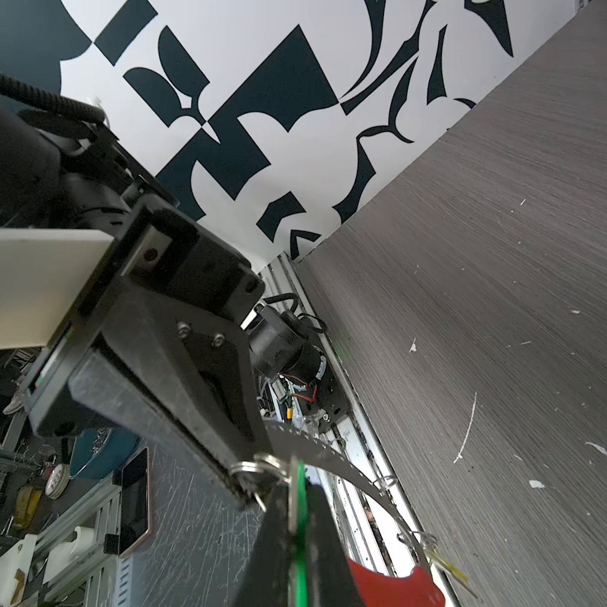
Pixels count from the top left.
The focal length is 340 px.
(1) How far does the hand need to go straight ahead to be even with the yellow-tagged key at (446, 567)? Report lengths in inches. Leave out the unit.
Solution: 4.5
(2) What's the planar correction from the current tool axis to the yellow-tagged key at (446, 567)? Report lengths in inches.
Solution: 5.5 right / 10.0 down
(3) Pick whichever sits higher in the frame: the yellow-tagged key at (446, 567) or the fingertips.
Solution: the fingertips
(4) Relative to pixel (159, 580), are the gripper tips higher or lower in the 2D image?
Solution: higher
